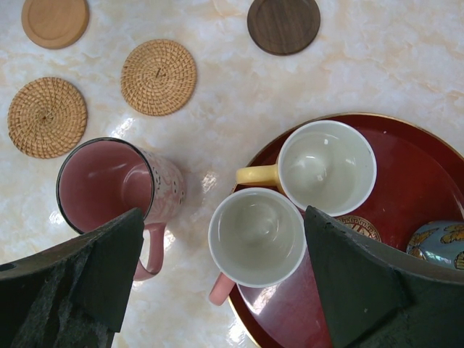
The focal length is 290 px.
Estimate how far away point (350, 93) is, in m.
0.34
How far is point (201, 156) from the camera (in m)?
0.35
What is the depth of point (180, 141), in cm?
35.4
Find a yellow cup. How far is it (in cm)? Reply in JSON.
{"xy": [327, 167], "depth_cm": 32.3}
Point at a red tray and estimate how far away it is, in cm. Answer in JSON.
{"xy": [406, 181], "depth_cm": 32.8}
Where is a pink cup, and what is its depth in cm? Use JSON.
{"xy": [257, 236], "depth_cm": 30.5}
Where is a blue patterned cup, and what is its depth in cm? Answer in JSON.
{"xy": [438, 243], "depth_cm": 27.0}
